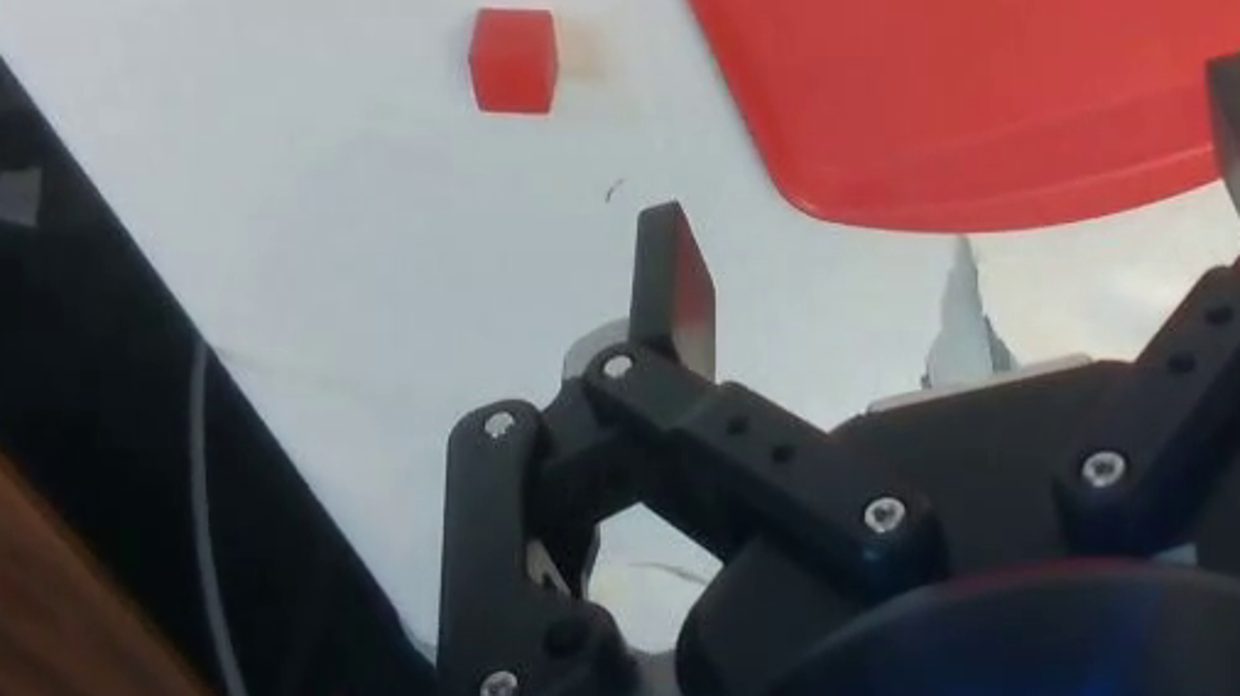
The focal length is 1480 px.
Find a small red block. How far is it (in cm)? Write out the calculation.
Location: (513, 60)
Edges: (510, 110), (516, 10)
Apparent size = √((516 - 510)² + (110 - 10)²) = 100 px
Actual size ≈ 3.9 cm
Distance = focal length × actual size / apparent size = 1480 × 3.9 / 100 = 57.7 cm
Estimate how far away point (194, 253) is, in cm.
68.9
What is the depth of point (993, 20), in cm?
57.6
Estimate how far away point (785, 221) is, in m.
0.660
